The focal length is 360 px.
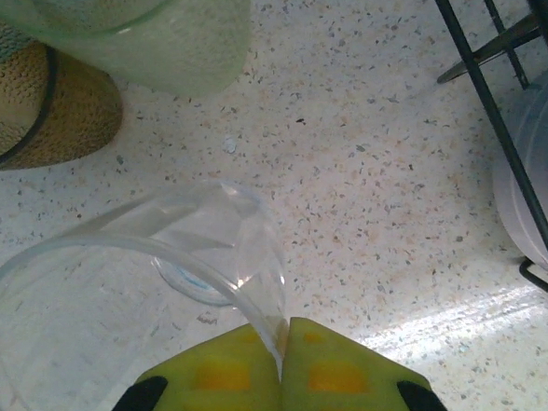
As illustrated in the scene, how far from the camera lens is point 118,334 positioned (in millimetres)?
133

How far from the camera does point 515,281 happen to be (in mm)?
199

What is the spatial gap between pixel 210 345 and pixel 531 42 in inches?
8.74

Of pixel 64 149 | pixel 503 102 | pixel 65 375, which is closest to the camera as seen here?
pixel 65 375

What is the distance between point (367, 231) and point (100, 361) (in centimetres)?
14.2

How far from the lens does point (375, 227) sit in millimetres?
202

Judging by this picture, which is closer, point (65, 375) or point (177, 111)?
point (65, 375)

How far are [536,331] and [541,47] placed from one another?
0.154 meters

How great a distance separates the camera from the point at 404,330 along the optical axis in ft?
0.670

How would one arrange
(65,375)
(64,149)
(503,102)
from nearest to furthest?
(65,375) → (64,149) → (503,102)

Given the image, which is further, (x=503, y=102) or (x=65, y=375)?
(x=503, y=102)

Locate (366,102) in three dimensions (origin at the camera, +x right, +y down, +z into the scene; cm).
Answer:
(5.1, -5.6, 19.8)

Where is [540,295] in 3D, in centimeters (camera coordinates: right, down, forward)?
(14.8, 5.0, 19.8)

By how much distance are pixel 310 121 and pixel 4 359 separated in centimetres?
16.5

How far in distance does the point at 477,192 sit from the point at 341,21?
0.119 meters

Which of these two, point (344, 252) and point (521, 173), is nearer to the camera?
point (521, 173)

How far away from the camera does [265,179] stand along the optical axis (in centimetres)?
20.4

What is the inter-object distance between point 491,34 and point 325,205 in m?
0.127

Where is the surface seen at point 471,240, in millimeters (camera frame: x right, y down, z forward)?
(109, 20, 199)

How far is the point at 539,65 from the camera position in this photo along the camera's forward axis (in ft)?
0.626

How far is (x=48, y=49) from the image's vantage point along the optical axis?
0.419ft

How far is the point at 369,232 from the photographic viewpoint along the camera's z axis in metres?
0.202

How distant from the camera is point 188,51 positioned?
4.67 inches
